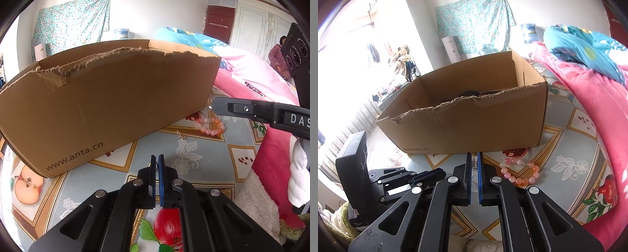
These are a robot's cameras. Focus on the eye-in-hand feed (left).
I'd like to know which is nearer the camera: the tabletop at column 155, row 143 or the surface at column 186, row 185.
The surface at column 186, row 185.

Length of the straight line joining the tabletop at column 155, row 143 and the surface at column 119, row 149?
0.046 metres.

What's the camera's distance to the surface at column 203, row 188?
0.114 metres.

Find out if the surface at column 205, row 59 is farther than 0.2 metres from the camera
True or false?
False.

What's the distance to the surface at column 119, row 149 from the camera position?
0.140 metres.

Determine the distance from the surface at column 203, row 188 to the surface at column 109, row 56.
0.150 metres.

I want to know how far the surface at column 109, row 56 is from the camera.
0.064 metres.

